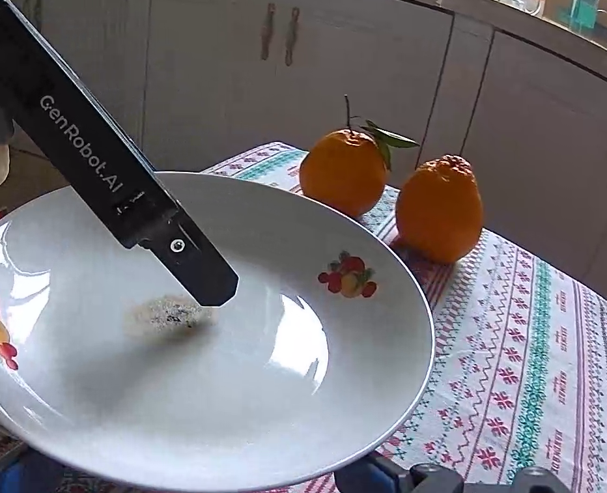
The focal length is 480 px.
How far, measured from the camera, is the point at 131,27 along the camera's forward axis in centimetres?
116.8

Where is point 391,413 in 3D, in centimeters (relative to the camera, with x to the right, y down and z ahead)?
(2.6, 4.6, 13.1)

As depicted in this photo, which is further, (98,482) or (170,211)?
(98,482)

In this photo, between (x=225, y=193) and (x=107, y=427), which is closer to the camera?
(x=107, y=427)

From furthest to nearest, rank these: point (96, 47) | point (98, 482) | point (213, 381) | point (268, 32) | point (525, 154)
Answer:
1. point (96, 47)
2. point (268, 32)
3. point (525, 154)
4. point (98, 482)
5. point (213, 381)

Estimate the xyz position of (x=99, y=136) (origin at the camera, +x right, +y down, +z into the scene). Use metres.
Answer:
(-0.056, -0.033, 0.128)

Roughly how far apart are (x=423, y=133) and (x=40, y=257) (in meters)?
0.974

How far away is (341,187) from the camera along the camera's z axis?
427 millimetres

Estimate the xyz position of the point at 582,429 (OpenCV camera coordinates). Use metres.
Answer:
(0.208, 0.117, 0.289)

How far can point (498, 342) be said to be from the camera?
0.348 meters

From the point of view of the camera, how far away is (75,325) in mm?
157

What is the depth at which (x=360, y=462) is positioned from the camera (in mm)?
111

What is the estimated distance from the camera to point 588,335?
1.306 feet

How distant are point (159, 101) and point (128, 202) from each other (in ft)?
4.000

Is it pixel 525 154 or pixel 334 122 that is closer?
pixel 525 154

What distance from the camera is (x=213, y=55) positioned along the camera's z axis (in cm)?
113.1

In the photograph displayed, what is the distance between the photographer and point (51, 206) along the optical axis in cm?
17.9

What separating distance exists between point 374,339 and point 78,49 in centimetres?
142.5

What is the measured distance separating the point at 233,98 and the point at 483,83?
0.595 m

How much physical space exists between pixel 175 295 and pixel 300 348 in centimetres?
5.1

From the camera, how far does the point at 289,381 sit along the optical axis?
16.0 centimetres

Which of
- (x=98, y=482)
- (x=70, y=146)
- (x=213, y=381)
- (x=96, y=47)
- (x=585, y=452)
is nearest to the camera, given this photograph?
(x=70, y=146)

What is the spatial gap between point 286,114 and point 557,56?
2.113 feet
